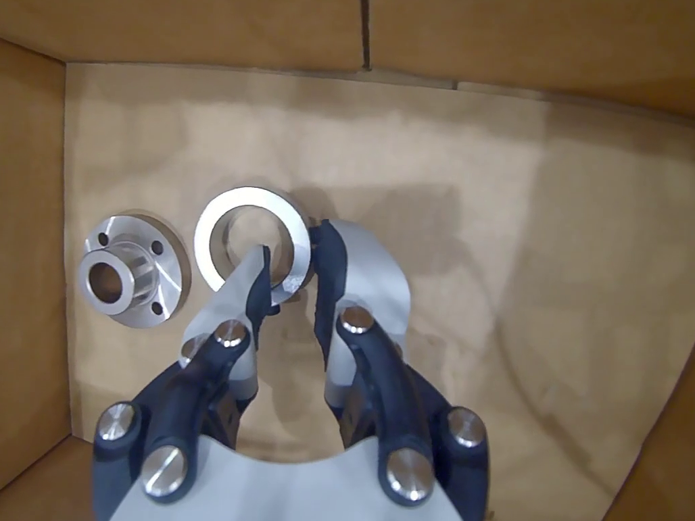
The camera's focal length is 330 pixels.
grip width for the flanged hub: 2.2in
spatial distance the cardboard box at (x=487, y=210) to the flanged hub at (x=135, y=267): 5.7in
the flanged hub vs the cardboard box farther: the flanged hub
